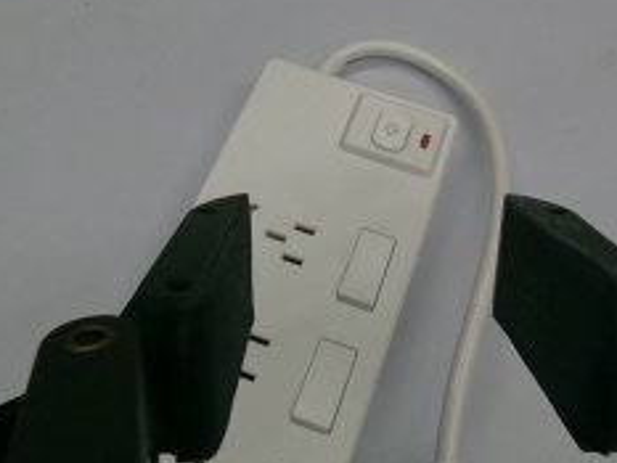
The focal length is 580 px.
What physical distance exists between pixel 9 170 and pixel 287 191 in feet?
0.41

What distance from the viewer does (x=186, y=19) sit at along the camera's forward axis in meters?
0.29

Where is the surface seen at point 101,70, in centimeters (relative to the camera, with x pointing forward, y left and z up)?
(27.4, 9.6, 7.6)

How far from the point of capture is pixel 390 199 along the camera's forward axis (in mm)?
219

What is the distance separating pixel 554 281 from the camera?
8.8cm

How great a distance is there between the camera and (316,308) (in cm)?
20.3

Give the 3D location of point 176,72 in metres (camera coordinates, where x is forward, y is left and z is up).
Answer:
(0.274, 0.062, 0.075)

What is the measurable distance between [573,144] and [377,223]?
109 millimetres

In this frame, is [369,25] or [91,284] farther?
[369,25]

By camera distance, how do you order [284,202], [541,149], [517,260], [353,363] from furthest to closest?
[541,149], [284,202], [353,363], [517,260]

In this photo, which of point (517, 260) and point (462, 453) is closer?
point (517, 260)

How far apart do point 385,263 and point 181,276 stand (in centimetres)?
13.5

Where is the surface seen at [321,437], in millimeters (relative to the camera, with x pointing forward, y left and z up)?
(186, -5, -67)

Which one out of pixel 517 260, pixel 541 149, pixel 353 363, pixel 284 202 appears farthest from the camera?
pixel 541 149

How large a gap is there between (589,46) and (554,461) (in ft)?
0.64

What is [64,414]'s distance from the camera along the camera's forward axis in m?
0.06

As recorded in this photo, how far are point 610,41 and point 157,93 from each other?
222mm

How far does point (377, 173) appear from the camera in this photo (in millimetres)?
224

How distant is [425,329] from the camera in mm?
224

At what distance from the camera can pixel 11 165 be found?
25.5 centimetres

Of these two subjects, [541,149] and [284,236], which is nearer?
[284,236]

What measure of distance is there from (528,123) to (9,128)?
0.23m

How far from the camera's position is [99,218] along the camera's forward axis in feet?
0.80
